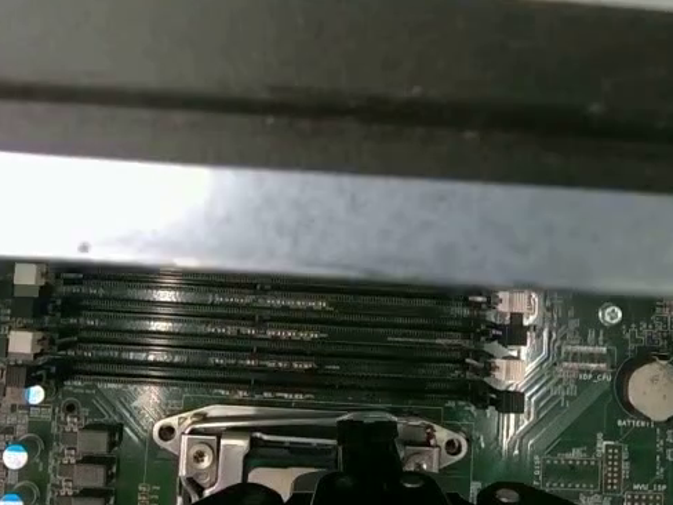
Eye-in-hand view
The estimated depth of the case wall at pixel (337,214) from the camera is 3.4 centimetres.
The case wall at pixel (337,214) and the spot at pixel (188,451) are 16.3 centimetres apart.
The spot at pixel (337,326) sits 18.1 centimetres from the camera.
